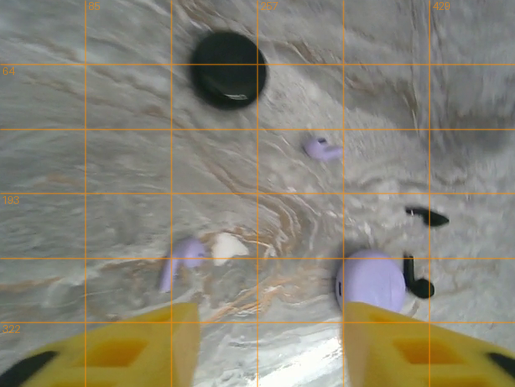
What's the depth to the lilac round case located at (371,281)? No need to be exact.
About 206 mm from the camera.
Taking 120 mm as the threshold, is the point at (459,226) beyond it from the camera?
yes
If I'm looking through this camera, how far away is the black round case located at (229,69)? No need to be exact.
The black round case located at (229,69) sits about 194 mm away.
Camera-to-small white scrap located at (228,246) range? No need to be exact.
Depth: 196 mm.
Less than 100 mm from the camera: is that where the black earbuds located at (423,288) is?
no
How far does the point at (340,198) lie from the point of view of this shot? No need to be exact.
Its depth is about 231 mm.
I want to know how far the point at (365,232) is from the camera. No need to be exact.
Roughly 235 mm from the viewpoint.
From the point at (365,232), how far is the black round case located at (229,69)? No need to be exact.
It comes to 144 mm.
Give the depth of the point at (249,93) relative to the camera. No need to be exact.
Its depth is about 197 mm.
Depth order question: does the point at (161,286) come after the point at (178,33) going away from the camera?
no
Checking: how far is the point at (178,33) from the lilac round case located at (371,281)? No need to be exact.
About 198 mm apart.
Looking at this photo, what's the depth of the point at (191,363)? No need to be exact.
Its depth is about 84 mm.
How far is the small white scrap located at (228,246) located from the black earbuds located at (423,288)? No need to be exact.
Looks like 148 mm.
